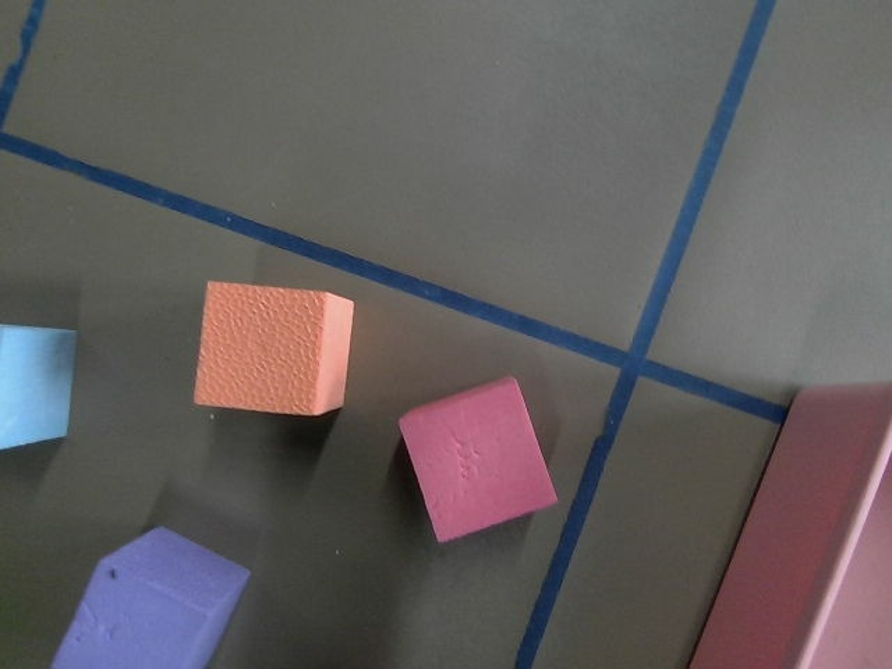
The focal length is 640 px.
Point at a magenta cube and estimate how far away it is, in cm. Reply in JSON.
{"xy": [475, 453], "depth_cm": 30.5}
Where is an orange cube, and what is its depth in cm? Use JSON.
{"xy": [273, 354], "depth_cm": 30.9}
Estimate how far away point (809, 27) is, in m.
0.36
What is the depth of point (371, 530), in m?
0.36
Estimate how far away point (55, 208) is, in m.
0.38
